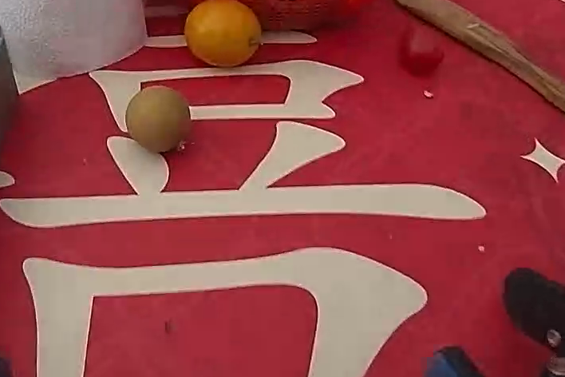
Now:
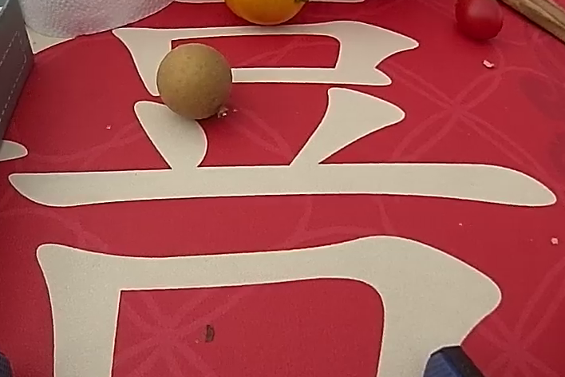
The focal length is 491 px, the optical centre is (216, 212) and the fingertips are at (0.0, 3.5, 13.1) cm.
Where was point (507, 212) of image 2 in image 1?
[436, 225]
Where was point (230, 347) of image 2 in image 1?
[185, 341]
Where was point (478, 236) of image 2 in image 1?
[407, 246]
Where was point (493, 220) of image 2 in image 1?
[422, 232]
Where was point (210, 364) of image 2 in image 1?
[168, 355]
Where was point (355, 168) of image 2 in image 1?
[297, 190]
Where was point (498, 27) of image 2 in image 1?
[439, 60]
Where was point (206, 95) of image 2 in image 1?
[168, 132]
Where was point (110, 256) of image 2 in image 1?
[85, 268]
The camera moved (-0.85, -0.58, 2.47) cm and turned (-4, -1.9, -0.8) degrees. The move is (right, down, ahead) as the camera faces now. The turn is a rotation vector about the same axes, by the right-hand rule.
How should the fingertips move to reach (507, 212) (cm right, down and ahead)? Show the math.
Same point in image 1: (436, 225)
Lens distortion: too large to triangulate
Estimated depth ≈ 14.0 cm
Right of the camera ≈ 9.5 cm
Down from the camera ≈ 0.0 cm
Offset = (right, down, depth) - fingertips = (9.5, 0.0, 14.0) - (0.0, 3.5, 13.1) = (9.5, -3.5, 0.9) cm
Would the fingertips close on that exact spot? no
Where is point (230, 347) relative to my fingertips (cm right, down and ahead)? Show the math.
Same point in image 1: (185, 341)
Lens distortion: small
Corrected for the turn = (185, 341) rotated by (4, 1.9, 0.8) degrees = (200, 304)
Shift in y = 304 - 347 = -43 px
Pixels from centre = 304 - 212 = 92 px
Depth = (focal length * move down - pixels from centre * move ahead) / shift = (491 * (-0.58) - 92 * 2.47) / (-43) = (-284.78 - 227.24) / (-43) = -512.02 / (-43) = 11.9 cm
Right of the camera = (x - centre x) * depth / focal length = (230 - 216) * 11.9 / 491 = 0.3 cm
Down from the camera = (y - centre y) * depth / focal length = (347 - 212) * 11.9 / 491 = 3.3 cm
Offset = (right, down, depth) - fingertips = (0.3, 3.3, 11.9) - (0.0, 3.5, 13.1) = (0.3, -0.2, -1.2) cm
Would the fingertips close on that exact spot? yes
